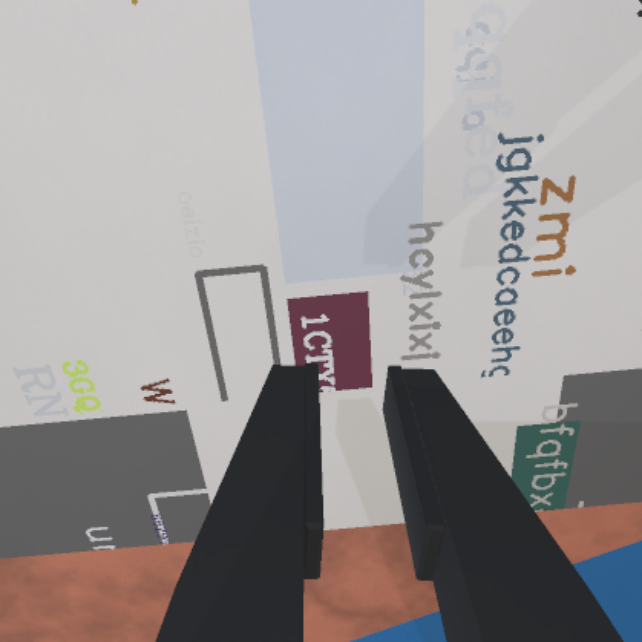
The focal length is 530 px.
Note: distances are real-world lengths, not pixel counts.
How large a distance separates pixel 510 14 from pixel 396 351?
70mm

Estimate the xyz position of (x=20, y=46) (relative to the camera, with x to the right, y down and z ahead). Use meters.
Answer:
(-0.052, -0.048, 0.091)

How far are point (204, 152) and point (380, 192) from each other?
35mm

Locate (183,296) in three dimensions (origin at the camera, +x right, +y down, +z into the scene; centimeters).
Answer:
(-3.0, -0.6, 11.5)

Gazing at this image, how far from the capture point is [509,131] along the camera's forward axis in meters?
0.101

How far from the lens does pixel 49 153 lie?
99 millimetres

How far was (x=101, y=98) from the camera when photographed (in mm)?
95

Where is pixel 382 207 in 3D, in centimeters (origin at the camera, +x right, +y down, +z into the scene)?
(1.2, -2.3, 10.7)

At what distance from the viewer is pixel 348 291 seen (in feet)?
0.380

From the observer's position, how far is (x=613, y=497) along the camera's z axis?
150 millimetres

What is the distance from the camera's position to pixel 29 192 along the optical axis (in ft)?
0.337

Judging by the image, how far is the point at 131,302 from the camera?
11.5 cm

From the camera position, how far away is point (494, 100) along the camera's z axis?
0.322 feet

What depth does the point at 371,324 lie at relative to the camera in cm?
12.0
